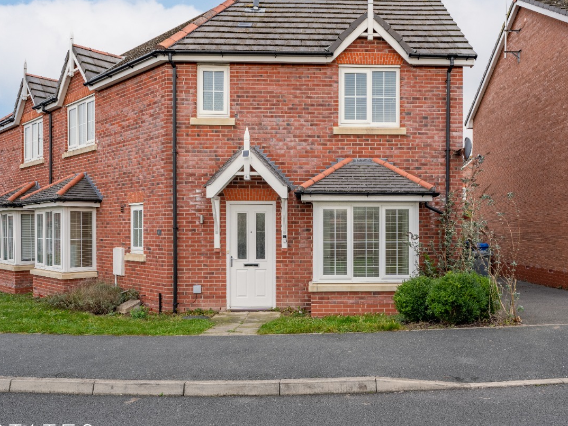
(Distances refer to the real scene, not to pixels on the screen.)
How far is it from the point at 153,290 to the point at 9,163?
10.4m

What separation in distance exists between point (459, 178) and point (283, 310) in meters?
4.87

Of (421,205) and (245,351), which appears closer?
(245,351)

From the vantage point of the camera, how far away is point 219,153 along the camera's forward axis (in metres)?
11.0

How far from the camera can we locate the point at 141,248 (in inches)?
468

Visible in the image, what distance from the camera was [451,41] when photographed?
433 inches

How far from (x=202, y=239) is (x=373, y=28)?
236 inches

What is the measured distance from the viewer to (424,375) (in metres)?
5.94

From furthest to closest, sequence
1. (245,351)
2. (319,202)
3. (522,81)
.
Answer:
(522,81)
(319,202)
(245,351)

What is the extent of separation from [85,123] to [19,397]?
9.51m

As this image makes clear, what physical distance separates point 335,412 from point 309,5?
10.5 metres

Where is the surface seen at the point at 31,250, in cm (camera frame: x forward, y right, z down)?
(1533, -755, 112)

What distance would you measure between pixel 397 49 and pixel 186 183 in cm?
552

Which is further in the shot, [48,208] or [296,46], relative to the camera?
[48,208]

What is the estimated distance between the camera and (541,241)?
14811 mm

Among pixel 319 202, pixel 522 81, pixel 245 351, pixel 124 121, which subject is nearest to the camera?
pixel 245 351

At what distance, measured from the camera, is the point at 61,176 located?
14820 millimetres

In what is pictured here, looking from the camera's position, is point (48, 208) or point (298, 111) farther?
point (48, 208)

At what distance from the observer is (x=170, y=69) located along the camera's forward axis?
36.0 feet

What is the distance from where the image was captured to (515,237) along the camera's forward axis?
16.9 meters

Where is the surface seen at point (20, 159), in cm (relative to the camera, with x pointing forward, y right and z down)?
(1745, -900, -186)

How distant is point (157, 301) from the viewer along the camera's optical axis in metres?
11.1

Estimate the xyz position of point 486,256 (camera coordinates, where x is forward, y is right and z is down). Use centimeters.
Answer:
(1298, 545, 118)
